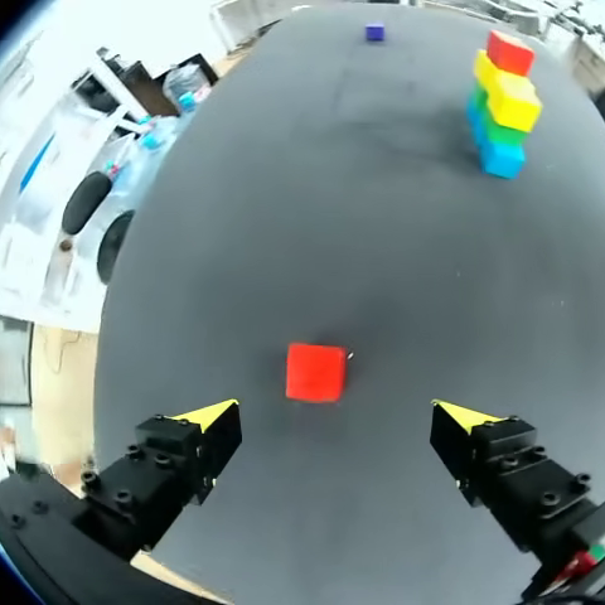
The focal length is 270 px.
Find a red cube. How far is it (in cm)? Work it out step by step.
Pixel: (316, 371)
Edges: (287, 371), (345, 375)
Size in pixels = √((345 - 287)² + (375 - 371)²) = 58 px
True size ≈ 3.4 cm
Distance = focal length × true size / size in pixels = 270 × 3.4 / 58 = 15.8 cm
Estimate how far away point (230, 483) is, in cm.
16.6
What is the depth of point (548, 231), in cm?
17.1
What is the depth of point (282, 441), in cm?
16.9
